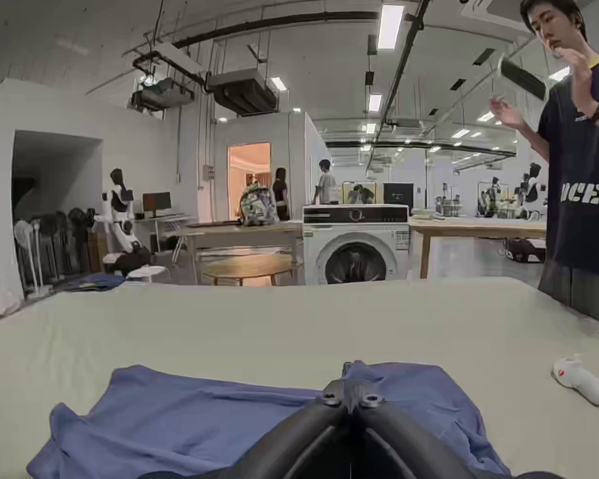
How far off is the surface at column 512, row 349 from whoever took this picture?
around 1.4 ft
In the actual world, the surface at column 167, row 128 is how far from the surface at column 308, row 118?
around 11.4 ft
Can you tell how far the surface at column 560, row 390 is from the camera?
around 0.9 ft
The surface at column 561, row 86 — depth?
around 1.6 ft
